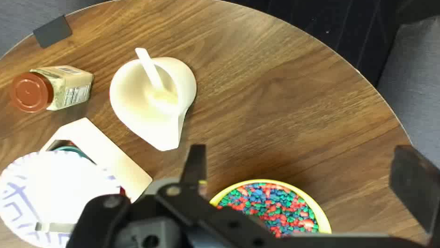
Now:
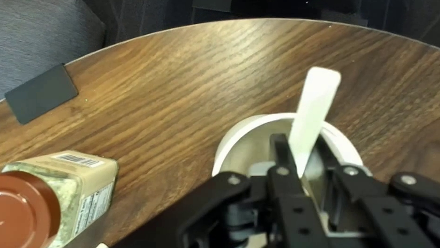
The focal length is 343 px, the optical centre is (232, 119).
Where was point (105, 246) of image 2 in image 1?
[87, 119]
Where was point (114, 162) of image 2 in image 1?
[91, 74]
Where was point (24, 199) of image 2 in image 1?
[38, 85]
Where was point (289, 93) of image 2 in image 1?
[190, 42]
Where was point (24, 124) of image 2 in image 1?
[43, 49]
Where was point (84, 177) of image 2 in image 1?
[66, 78]
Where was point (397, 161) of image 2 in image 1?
[251, 88]
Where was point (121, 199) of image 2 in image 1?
[95, 95]
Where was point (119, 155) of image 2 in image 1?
[94, 70]
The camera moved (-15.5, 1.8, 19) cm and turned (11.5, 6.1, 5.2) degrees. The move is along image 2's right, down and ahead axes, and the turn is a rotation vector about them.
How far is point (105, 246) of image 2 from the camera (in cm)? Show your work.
Match in image 1: (87, 119)
Lens distortion: small
Corrected for the turn = (87, 119) rotated by (-11.5, -6.1, -5.2) degrees = (41, 207)
Parallax in x = 41 − 105 = -64 px
Pixels from centre = 41 − 232 = -191 px
Depth = (focal length × move right − pixels from centre × move ahead) / parallax = (343 × (-15.5) − (-191) × 19) / (-64) = (-5316.5 − (-3629)) / (-64) = -1687.5 / (-64) = 26.4 cm
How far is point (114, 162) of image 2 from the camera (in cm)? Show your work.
Match in image 1: (91, 74)
Lens distortion: small
Corrected for the turn = (91, 74) rotated by (-11.5, -6.1, -5.2) degrees = (46, 158)
Parallax in x = 46 − 114 = -68 px
Pixels from centre = 46 − 232 = -186 px
Depth = (focal length × move right − pixels from centre × move ahead) / parallax = (343 × (-15.5) − (-186) × 19) / (-68) = (-5316.5 − (-3534)) / (-68) = -1782.5 / (-68) = 26.2 cm
